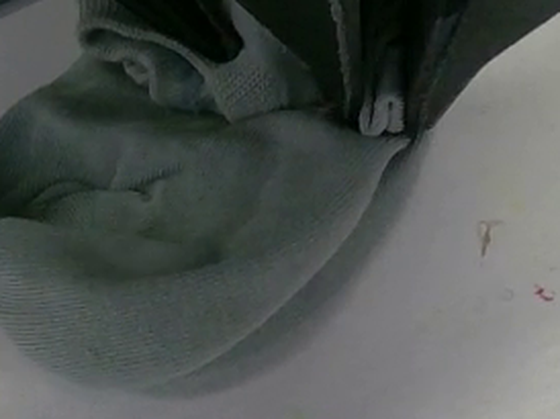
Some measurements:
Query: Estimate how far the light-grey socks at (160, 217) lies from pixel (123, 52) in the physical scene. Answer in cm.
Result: 3.9 cm
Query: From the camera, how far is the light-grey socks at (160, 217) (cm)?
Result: 15.0 cm
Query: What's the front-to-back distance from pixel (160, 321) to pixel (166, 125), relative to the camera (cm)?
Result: 2.3 cm
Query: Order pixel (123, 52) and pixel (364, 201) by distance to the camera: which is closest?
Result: pixel (364, 201)
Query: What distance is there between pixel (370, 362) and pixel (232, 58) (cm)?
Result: 6.3 cm
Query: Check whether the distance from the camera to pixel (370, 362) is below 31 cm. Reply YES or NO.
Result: YES
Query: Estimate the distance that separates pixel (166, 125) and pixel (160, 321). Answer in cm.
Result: 4.2 cm
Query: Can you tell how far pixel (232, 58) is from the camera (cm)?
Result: 15.5 cm
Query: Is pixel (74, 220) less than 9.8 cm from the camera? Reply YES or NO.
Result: NO
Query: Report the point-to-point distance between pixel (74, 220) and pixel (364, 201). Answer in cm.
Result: 5.4 cm
